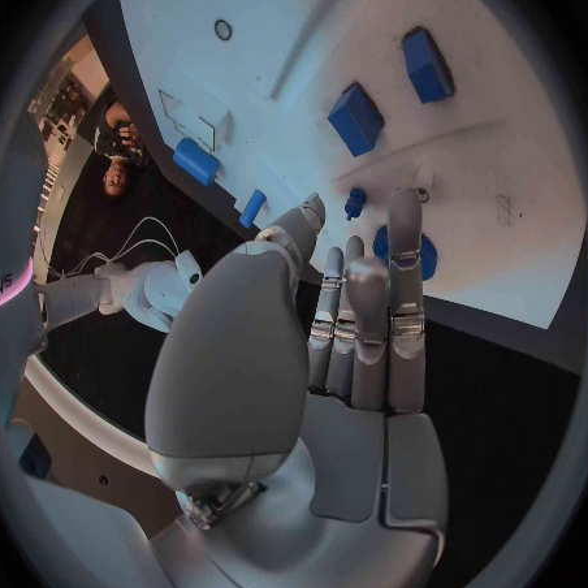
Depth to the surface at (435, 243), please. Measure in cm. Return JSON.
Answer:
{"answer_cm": 10.8}
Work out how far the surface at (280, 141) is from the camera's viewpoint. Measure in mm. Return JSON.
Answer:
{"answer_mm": 120}
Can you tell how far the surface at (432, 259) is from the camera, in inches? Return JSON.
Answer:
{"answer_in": 4.4}
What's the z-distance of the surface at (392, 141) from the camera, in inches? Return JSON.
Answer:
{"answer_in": 2.6}
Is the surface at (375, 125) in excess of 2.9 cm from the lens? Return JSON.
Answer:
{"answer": true}
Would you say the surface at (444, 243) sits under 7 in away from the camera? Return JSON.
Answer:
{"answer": true}
